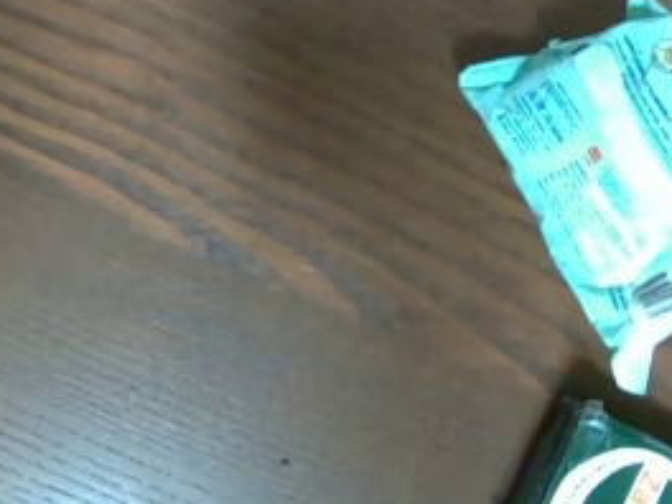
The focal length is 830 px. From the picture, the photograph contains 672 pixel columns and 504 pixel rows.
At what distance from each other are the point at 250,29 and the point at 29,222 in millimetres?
105

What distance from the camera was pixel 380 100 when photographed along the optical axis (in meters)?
0.30

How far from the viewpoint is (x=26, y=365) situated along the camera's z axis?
286 millimetres

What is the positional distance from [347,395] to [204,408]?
0.162 feet

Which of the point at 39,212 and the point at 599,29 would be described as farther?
the point at 599,29

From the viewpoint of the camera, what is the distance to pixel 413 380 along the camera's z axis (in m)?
0.30

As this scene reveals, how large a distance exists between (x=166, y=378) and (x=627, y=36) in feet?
0.65

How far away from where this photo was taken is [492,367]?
30.0 cm

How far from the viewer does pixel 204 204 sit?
0.966 ft

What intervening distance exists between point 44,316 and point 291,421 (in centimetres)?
9.2

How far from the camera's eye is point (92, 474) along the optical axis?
28.6 centimetres

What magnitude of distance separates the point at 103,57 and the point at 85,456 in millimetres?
139

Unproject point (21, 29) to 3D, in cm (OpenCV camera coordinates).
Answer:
(-11.3, -8.0, 29.2)

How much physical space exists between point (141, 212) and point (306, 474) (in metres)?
0.11

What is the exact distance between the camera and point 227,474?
290 mm

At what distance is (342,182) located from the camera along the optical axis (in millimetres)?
299

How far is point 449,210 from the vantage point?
30.2cm

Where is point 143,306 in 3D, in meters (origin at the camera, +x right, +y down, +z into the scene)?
(-0.067, 0.019, 0.291)

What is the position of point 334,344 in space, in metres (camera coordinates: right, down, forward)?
(-0.001, 0.032, 0.296)

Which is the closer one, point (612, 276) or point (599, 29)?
point (612, 276)
